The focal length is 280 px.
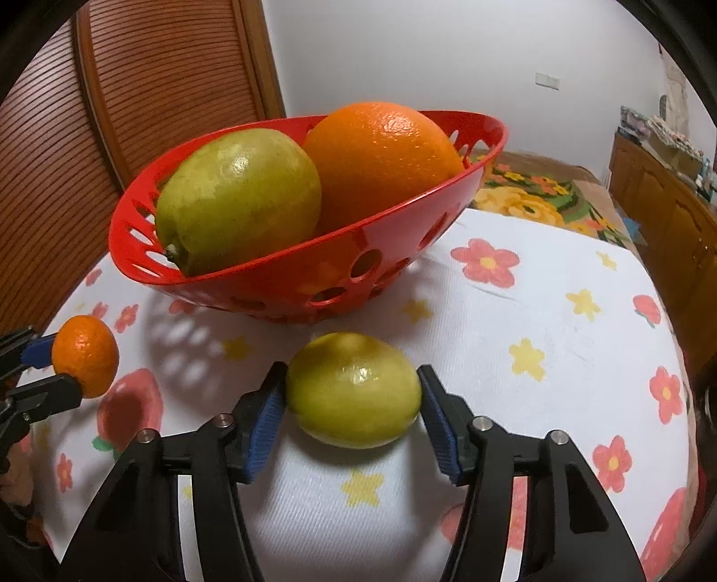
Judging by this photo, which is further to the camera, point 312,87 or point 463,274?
point 312,87

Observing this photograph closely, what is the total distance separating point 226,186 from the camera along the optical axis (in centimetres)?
6.5

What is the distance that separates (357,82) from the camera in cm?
151.3

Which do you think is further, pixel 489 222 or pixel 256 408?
pixel 489 222

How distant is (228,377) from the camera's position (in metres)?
0.149

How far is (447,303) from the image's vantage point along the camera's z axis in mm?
168

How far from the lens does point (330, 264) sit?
0.252ft

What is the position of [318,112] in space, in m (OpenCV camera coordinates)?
(-0.252, -1.431, 1.782)

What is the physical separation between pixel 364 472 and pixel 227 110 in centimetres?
118.4

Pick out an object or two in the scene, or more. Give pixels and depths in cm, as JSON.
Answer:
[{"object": "lemon", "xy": [354, 390], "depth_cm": 9.2}]

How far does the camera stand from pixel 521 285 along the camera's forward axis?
0.167m

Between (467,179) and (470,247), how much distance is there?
142 mm

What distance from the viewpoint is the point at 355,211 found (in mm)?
107

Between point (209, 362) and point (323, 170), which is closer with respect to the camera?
point (323, 170)

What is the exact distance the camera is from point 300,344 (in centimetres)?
16.1

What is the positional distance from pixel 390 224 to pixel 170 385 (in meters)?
0.171

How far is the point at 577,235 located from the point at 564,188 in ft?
3.066

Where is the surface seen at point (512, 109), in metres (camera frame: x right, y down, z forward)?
(1.069, -1.248, 1.278)
